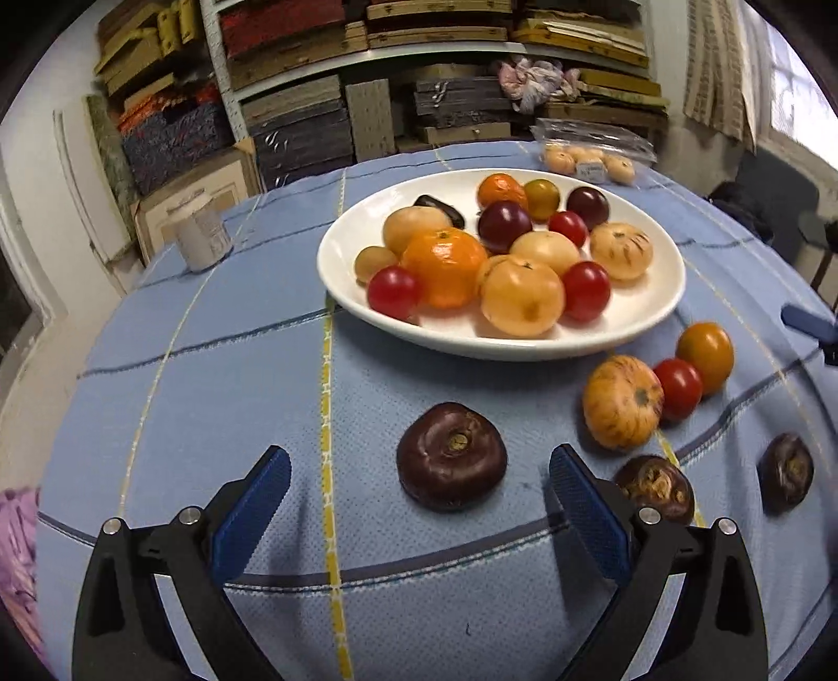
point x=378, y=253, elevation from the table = 3 cm
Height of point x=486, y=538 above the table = 0 cm
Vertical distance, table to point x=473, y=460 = 2 cm
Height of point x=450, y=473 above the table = 2 cm
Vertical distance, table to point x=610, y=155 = 3 cm
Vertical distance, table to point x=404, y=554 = 0 cm
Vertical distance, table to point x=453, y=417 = 2 cm
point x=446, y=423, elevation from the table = 2 cm
